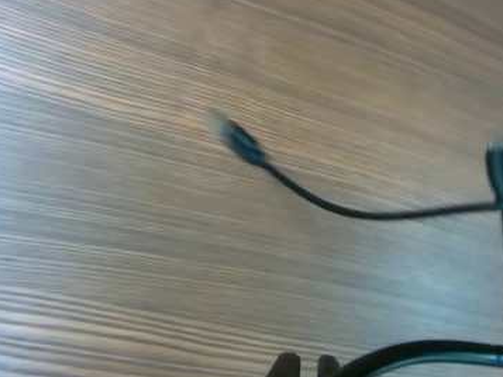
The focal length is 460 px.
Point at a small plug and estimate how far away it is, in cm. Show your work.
Pixel: (236, 138)
Endpoints: (209, 114), (264, 163)
Span in the image = √((264 − 209)² + (163 − 114)²) = 74 px
Actual span ≈ 5.1 cm
Distance from the camera = focal length × actual span ÷ span in the image = 460 × 5.1 ÷ 74 = 31.7 cm
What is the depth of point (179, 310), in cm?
31.9
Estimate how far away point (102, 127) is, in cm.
29.4
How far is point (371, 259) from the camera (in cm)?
36.8
